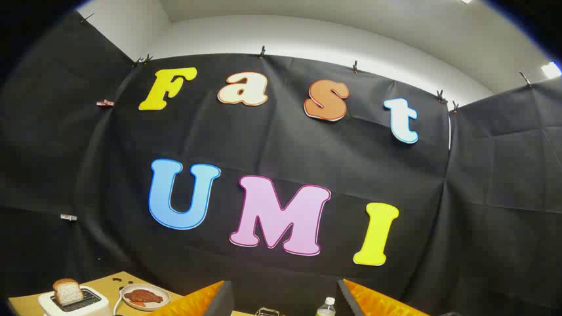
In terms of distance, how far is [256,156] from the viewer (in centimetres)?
83.2

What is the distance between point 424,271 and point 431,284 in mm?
89

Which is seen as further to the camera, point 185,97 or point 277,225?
point 185,97

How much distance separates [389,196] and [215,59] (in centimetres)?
113.4

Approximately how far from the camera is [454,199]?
0.732 meters

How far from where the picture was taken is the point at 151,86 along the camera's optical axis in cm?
97.3

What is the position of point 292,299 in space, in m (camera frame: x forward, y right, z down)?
(0.657, 0.039, 0.618)

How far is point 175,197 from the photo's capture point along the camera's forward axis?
2.587ft

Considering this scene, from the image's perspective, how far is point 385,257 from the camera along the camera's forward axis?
0.710 metres

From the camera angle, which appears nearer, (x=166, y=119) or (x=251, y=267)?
(x=251, y=267)

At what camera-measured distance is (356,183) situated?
2.618 feet

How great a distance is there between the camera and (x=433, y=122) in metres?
0.891

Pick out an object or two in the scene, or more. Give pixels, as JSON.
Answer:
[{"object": "white toaster", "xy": [75, 313]}]

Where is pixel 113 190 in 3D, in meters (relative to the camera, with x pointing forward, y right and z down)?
(0.798, -0.809, 0.128)

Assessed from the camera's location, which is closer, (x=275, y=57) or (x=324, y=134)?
(x=324, y=134)

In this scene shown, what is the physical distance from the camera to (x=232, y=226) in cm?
75.1

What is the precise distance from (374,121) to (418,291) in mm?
910

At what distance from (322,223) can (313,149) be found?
0.332m
